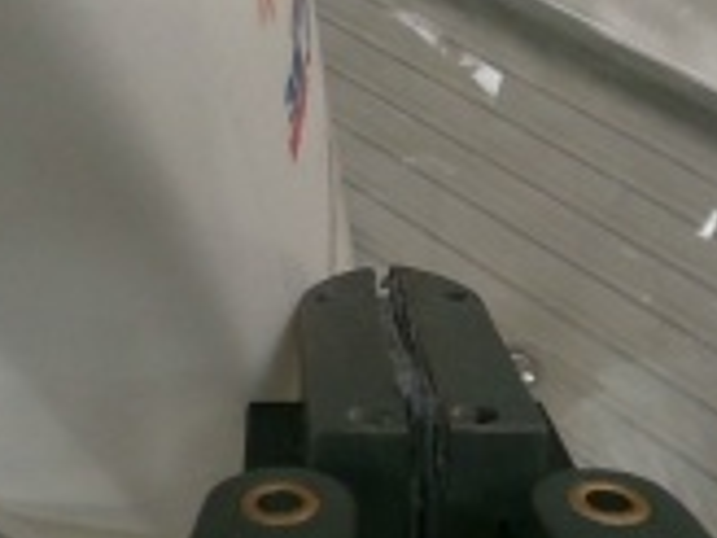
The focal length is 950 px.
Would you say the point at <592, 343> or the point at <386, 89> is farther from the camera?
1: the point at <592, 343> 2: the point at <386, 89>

2: the point at <386, 89>

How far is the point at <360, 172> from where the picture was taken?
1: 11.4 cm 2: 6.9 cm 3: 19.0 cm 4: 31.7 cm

3: 19.0 cm

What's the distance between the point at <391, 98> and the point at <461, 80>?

1.5 cm

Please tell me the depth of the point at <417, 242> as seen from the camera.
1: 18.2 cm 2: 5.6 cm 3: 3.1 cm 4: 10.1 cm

1: 18.2 cm

